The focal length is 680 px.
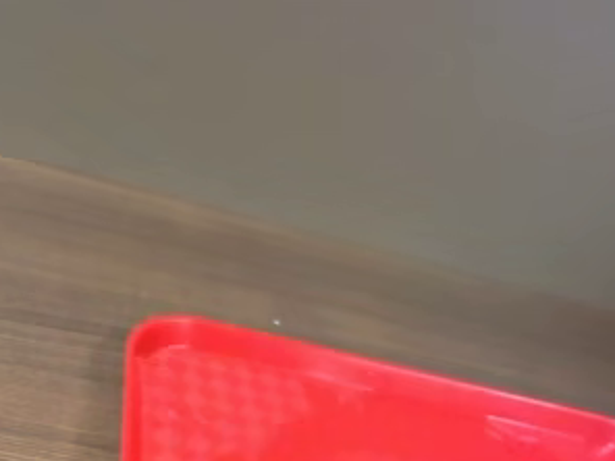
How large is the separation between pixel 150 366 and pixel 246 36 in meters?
0.31

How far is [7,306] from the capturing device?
38.3cm

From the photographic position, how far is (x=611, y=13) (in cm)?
64.1

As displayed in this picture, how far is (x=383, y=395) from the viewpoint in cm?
46.1

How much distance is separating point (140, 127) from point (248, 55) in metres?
0.11

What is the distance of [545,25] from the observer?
2.074 feet

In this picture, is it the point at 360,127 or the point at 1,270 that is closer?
the point at 1,270

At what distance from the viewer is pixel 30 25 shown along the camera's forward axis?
1.720ft

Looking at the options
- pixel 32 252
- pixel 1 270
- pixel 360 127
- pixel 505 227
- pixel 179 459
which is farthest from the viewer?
pixel 505 227

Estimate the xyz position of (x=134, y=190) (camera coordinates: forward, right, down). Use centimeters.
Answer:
(60.4, -15.9, -3.7)

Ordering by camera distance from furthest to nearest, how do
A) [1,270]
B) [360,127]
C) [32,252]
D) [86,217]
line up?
[360,127]
[86,217]
[32,252]
[1,270]

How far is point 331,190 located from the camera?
661 mm

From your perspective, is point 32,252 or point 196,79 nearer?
point 32,252

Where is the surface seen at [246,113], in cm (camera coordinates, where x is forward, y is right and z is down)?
(60.4, -5.6, -10.3)

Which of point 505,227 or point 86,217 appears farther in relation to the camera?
point 505,227

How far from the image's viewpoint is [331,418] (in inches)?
16.39

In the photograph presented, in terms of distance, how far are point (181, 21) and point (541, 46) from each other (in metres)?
0.31

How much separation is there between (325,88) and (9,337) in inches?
14.21

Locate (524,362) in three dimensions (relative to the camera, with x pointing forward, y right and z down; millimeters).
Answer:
(602, 176, 111)

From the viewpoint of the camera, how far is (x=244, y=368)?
1.390 feet

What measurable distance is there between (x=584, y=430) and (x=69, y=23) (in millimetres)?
498

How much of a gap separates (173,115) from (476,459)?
0.36m

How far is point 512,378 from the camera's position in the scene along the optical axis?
1.855 ft
